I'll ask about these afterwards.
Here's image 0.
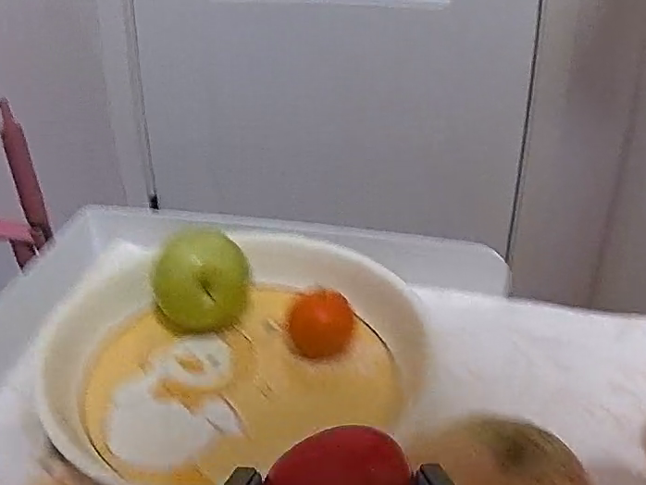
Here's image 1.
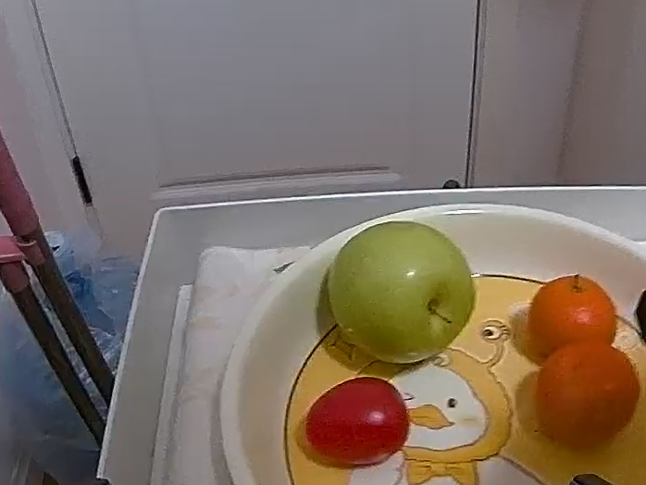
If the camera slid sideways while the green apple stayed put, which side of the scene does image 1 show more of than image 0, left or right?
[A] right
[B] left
B
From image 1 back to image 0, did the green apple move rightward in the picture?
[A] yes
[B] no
B
